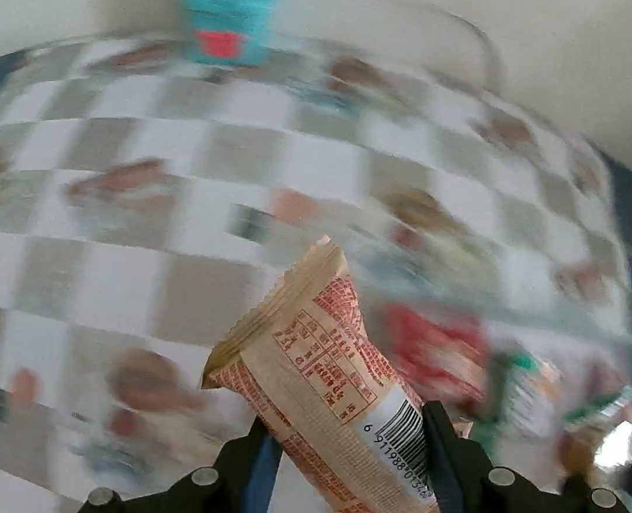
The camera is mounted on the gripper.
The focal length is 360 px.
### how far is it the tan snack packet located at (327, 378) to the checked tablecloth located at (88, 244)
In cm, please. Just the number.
23.8

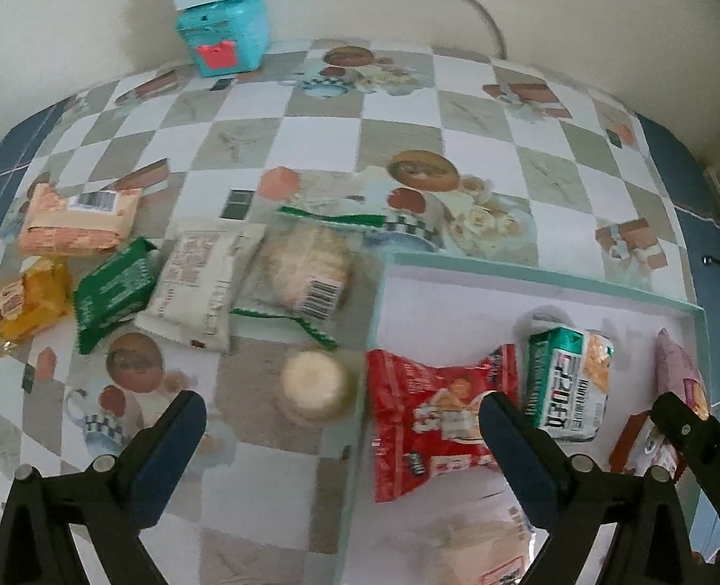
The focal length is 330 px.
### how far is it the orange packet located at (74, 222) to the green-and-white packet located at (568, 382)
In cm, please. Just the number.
34.0

